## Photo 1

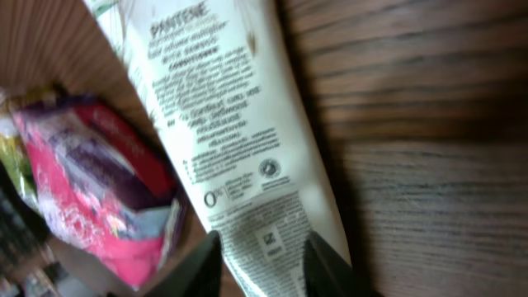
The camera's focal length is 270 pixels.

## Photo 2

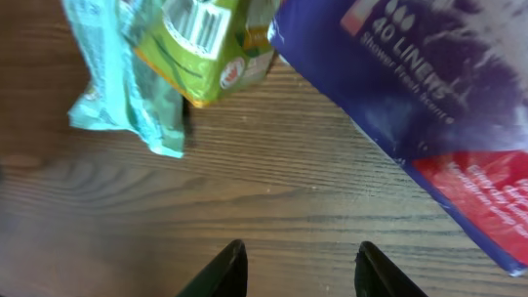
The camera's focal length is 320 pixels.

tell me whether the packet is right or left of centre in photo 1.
left
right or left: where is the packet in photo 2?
right
